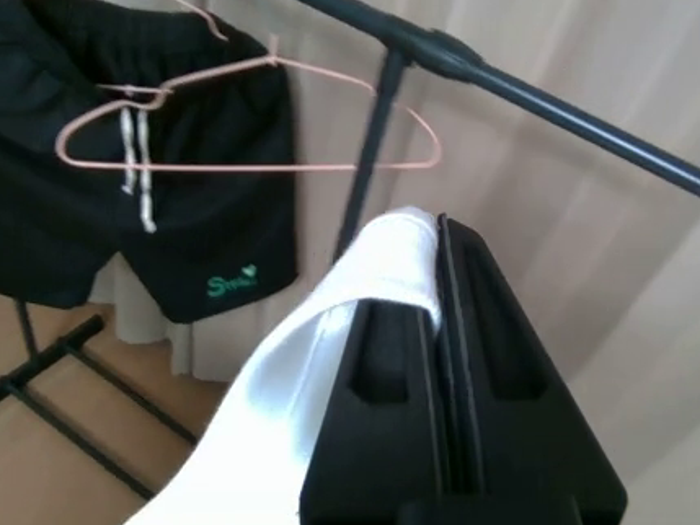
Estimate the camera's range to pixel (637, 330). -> Around 73.3 centimeters
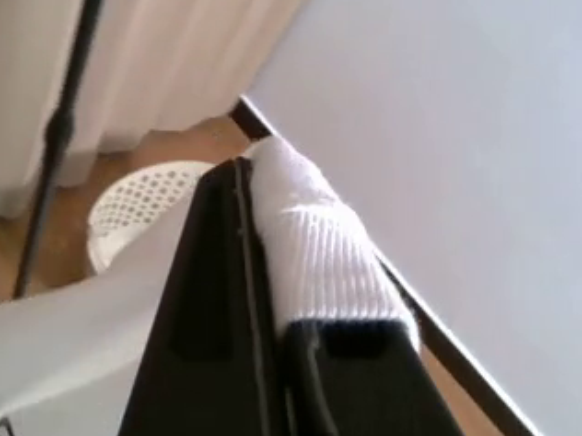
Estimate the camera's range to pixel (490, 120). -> Around 145.9 centimeters
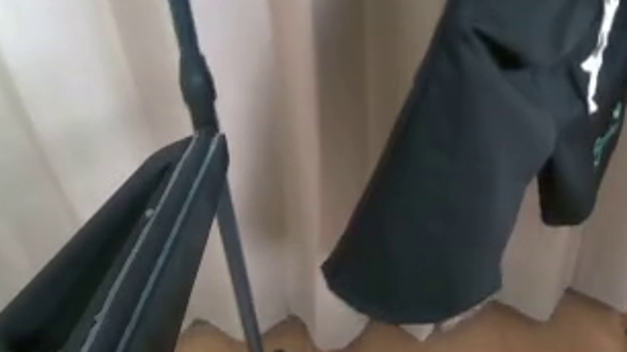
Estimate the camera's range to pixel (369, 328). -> Around 143.8 centimeters
